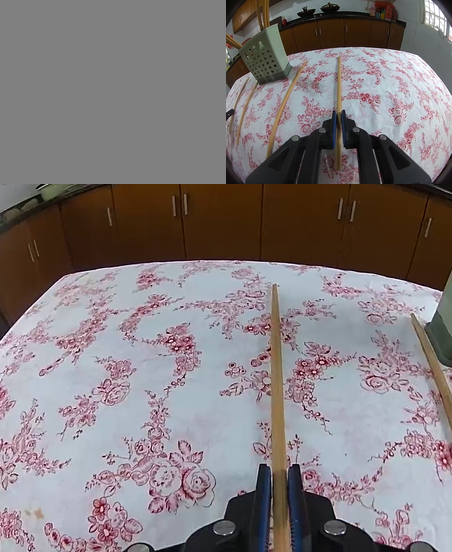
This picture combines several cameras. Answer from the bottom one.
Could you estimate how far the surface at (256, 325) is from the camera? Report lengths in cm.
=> It's roughly 20.7 cm from the lens.
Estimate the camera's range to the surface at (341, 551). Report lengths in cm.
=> Looks like 5.9 cm.
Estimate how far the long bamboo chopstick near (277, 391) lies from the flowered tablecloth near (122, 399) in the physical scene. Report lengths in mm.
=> That's roughly 96 mm.
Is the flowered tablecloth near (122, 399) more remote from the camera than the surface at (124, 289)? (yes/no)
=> No.
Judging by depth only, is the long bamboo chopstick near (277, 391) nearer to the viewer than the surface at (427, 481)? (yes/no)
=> No.
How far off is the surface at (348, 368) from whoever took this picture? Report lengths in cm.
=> Approximately 16.9 cm.
